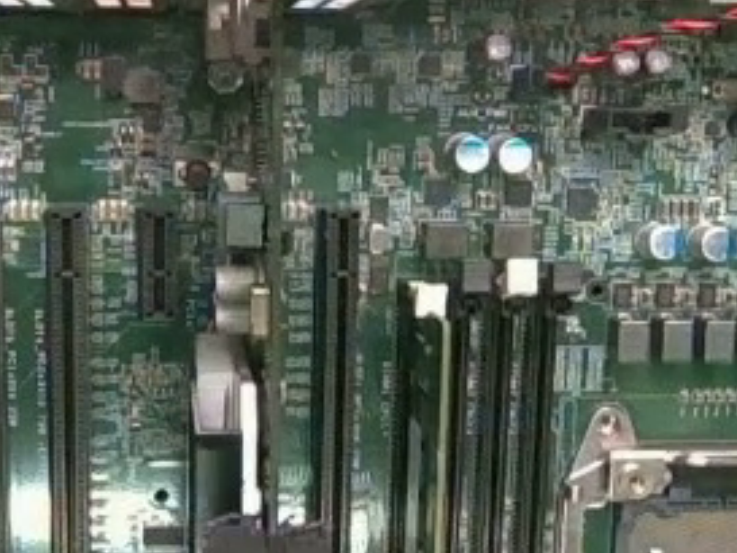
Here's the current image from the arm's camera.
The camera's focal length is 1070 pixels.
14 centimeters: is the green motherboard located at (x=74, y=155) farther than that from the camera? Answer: yep
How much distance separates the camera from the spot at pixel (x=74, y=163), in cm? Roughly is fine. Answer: The spot at pixel (x=74, y=163) has a depth from the camera of 23 centimeters.
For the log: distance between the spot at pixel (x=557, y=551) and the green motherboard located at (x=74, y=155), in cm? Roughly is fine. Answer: Between the spot at pixel (x=557, y=551) and the green motherboard located at (x=74, y=155), the distance is 15 centimeters.
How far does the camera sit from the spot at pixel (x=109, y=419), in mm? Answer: In this image, the depth of the spot at pixel (x=109, y=419) is roughly 245 millimeters.
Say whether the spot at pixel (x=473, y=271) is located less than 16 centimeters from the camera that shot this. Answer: nope
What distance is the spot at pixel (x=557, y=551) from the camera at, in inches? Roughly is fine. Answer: The distance from the camera to the spot at pixel (x=557, y=551) is 11 inches.
